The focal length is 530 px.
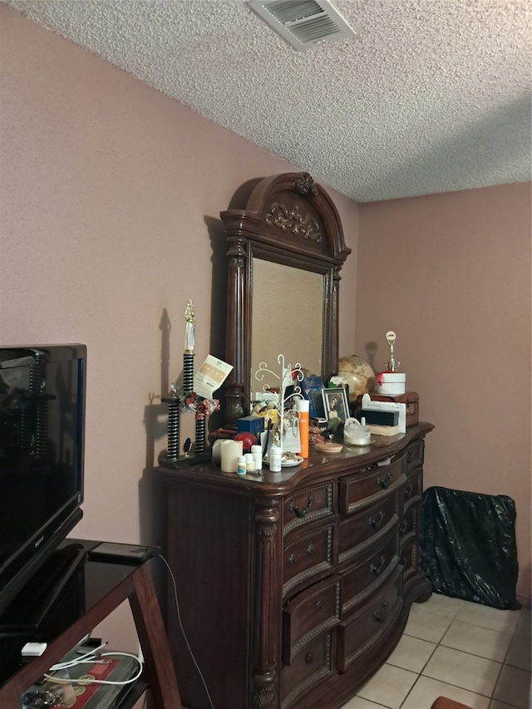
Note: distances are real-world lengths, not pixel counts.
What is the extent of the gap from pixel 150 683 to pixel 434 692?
1.36 meters

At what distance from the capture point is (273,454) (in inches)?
72.7

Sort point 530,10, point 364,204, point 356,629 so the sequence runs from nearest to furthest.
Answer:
1. point 530,10
2. point 356,629
3. point 364,204

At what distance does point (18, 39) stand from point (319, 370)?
188cm

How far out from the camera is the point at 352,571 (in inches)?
82.4

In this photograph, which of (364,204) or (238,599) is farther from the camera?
(364,204)

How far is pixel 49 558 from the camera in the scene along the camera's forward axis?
1353 mm

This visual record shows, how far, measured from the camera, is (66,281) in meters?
1.63

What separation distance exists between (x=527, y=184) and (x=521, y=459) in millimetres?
1491

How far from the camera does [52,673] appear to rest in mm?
1322

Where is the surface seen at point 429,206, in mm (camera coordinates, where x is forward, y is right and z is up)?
(3143, 969, 878)

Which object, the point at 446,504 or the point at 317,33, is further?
the point at 446,504

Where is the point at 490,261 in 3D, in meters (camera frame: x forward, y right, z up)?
(2.96, 1.26, 0.52)

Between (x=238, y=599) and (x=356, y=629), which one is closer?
(x=238, y=599)

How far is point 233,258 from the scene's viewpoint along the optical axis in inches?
84.7

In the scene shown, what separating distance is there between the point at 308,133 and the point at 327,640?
2053mm

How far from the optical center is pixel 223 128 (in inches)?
88.0

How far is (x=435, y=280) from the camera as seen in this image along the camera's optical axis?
3.12 meters

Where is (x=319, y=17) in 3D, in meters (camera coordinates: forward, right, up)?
(1.46, 0.15, 0.93)

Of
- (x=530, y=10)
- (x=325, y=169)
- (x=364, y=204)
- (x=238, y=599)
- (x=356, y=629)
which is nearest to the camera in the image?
(x=530, y=10)

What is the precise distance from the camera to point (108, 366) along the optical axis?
1.78m

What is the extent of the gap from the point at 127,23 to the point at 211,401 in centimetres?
119

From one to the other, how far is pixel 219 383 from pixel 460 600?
2.07m
